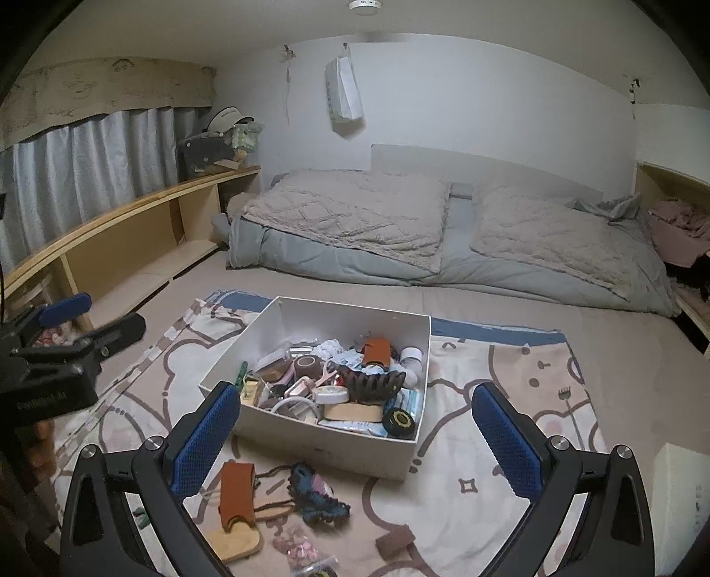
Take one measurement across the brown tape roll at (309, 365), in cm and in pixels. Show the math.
Actual span: about 4.6 cm
Opposite edges: (294, 367), (322, 367)
Span in the image = 322 - 294 = 28 px
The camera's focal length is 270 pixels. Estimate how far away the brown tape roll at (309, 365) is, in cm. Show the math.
Depth = focal length * actual span / span in the image = 270 * 4.6 / 28 = 44.4 cm
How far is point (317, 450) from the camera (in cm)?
32.4
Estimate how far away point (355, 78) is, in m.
0.891
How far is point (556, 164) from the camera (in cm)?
88.1
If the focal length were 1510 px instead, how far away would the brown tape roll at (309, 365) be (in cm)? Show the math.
Depth = focal length * actual span / span in the image = 1510 * 4.6 / 28 = 248.1 cm
